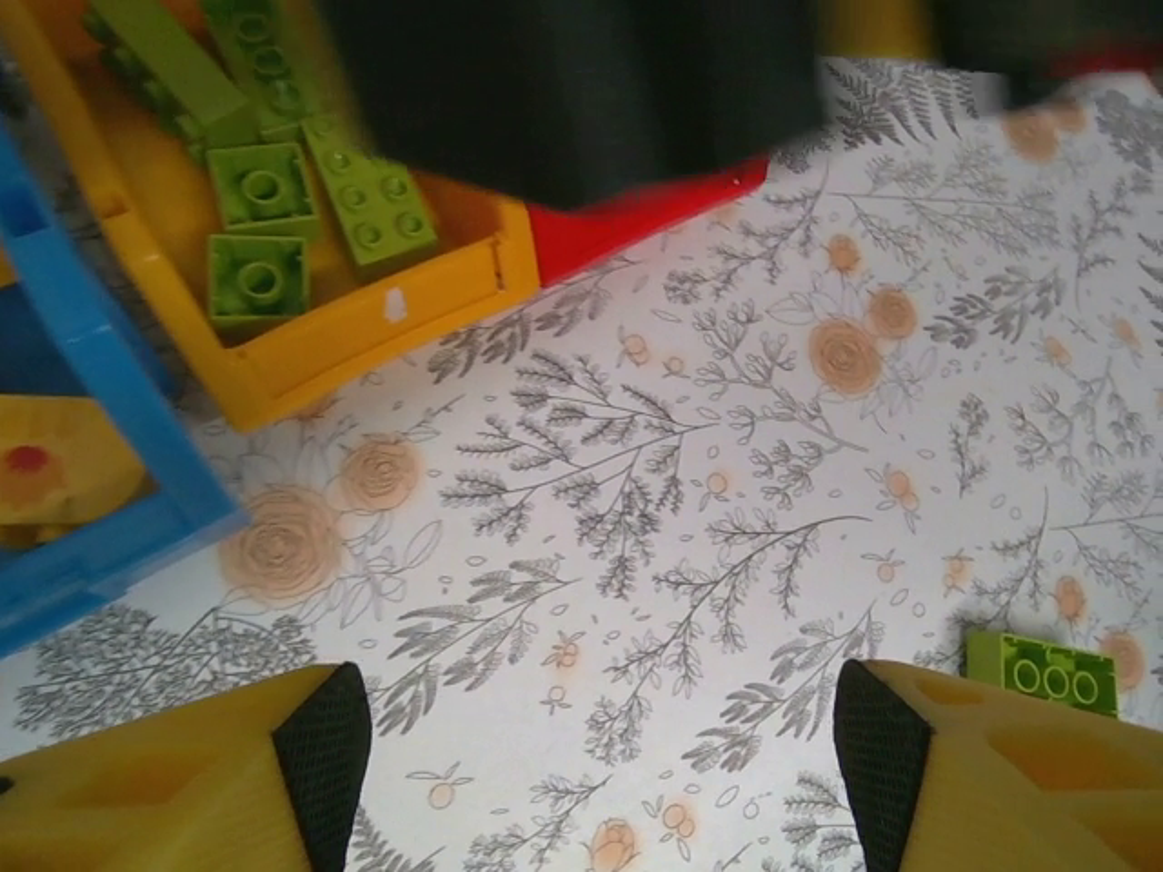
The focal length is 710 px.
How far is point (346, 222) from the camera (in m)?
0.261
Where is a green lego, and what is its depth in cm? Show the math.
Position in the image: (1043, 671)
Endpoints: (966, 651), (1116, 688)
Apparent span = sqrt((1116 - 966)**2 + (688 - 651)**2) = 154 px
True span ~ 6.9 cm
Depth = focal length * true span / apparent span = 710 * 6.9 / 154 = 31.8 cm
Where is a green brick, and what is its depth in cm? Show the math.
Position in the image: (260, 182)
Endpoints: (219, 198), (309, 189)
Apparent span = sqrt((309 - 219)**2 + (198 - 189)**2) = 90 px
True span ~ 3.1 cm
Depth = focal length * true span / apparent span = 710 * 3.1 / 90 = 24.5 cm
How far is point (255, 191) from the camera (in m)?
0.256
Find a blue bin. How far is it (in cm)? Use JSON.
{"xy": [69, 344], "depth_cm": 14.5}
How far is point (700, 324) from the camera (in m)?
0.321
